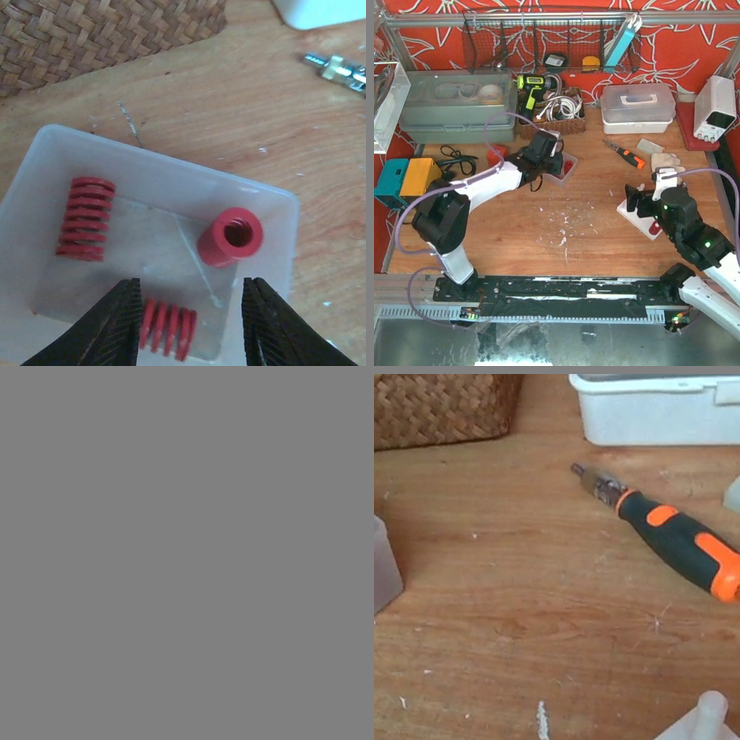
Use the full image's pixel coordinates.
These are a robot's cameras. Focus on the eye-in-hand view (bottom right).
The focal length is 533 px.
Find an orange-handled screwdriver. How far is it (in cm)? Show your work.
Pixel: (673, 535)
Endpoints: (647, 545), (676, 508)
Apparent size = √((676 - 647)² + (545 - 508)²) = 47 px
Real size ≈ 3.3 cm
Depth = focal length · real size / apparent size = 533 · 3.3 / 47 = 37.4 cm
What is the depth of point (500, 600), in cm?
40.1
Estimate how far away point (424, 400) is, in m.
0.476
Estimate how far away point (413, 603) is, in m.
0.409
